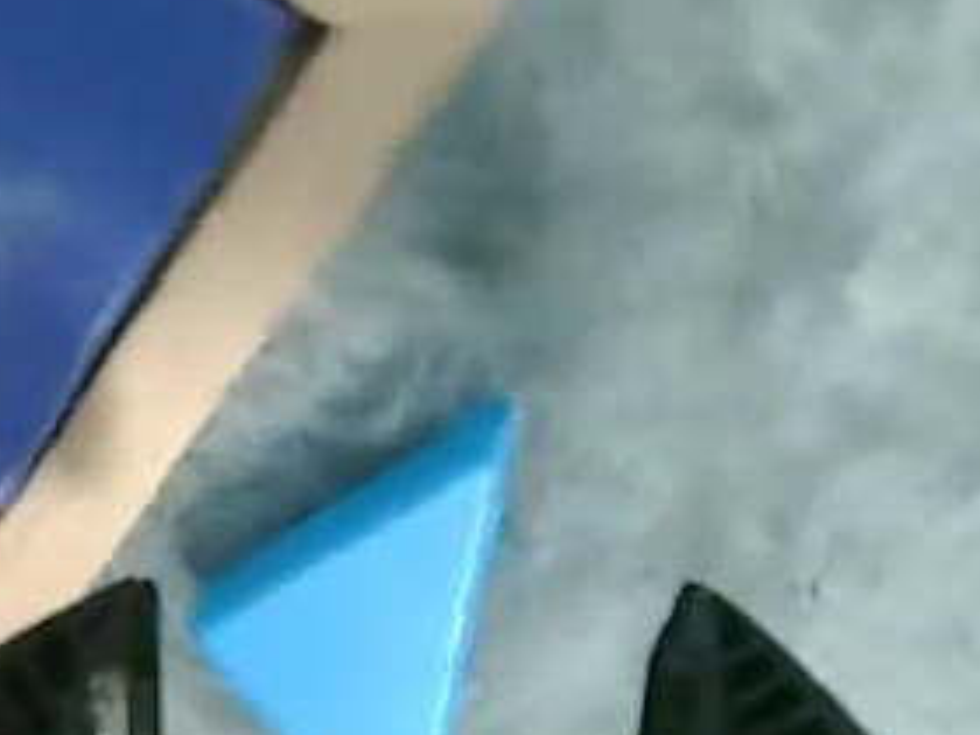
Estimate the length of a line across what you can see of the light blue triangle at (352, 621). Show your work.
Real size ≈ 2.5 cm
Edge pixels: (197, 589), (471, 646)
Apparent size = √((471 - 197)² + (646 - 589)²) = 280 px
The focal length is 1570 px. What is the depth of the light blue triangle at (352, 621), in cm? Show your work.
Depth = focal length · real size / apparent size = 1570 · 2.5 / 280 = 14.0 cm
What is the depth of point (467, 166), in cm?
13.3
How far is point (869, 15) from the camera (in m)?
0.129
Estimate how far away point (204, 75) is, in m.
0.121
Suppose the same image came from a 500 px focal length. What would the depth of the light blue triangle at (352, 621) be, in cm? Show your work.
Depth = focal length · real size / apparent size = 500 · 2.5 / 280 = 4.5 cm
